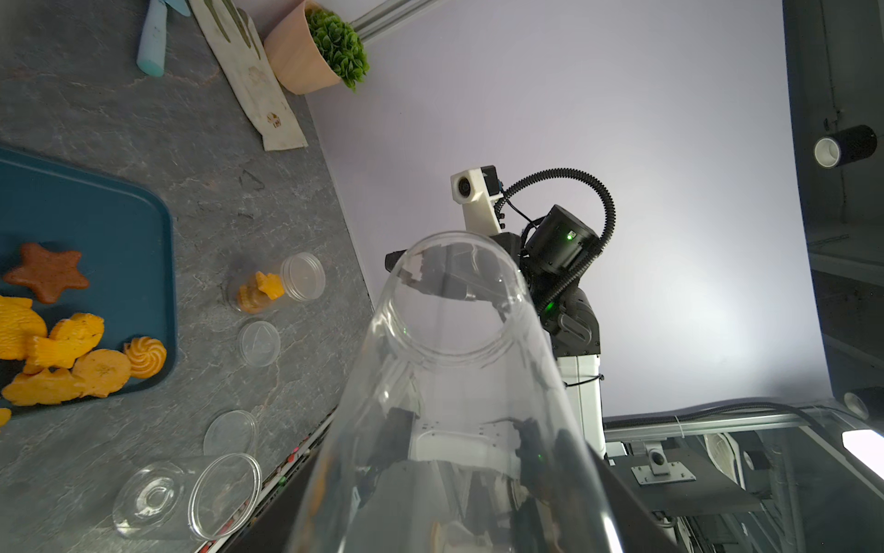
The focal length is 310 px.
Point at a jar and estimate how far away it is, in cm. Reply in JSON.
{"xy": [293, 281], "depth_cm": 40.8}
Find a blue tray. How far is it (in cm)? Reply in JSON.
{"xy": [115, 212], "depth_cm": 33.9}
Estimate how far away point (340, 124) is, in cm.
76.4
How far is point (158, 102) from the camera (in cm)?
40.9
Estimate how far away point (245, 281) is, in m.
0.469
